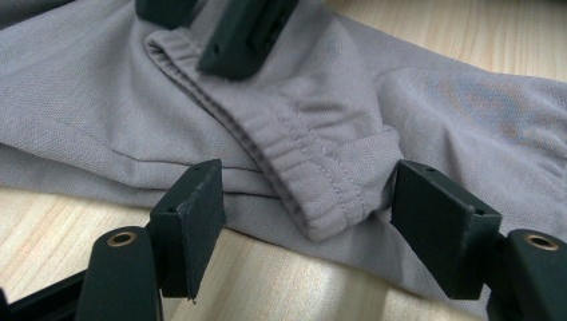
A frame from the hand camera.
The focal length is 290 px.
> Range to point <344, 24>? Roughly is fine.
0.16 m
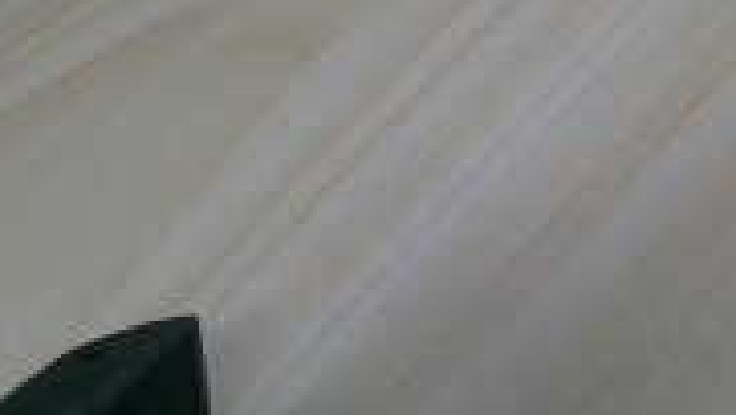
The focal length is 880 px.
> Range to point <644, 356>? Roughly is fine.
0.10 m
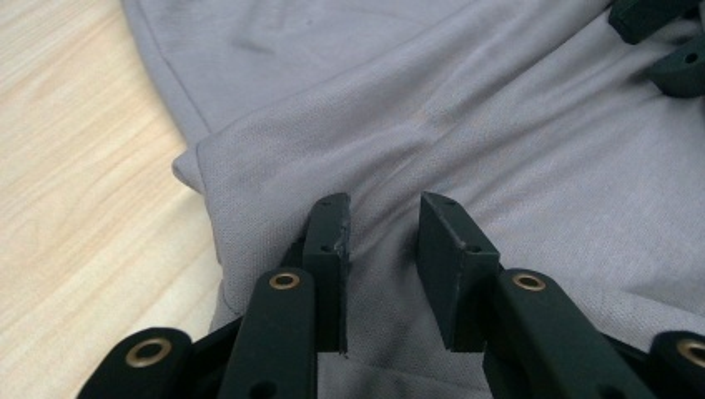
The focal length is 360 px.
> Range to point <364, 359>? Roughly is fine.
0.09 m
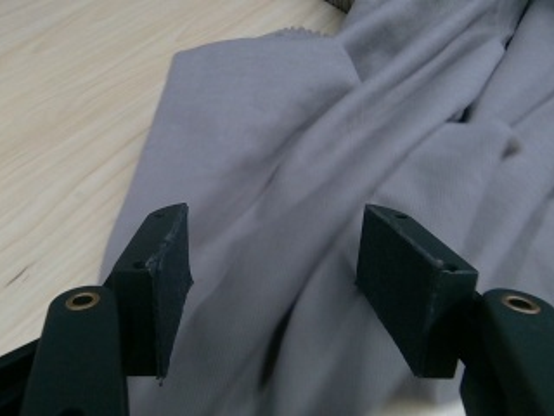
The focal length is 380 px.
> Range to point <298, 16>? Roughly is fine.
0.28 m
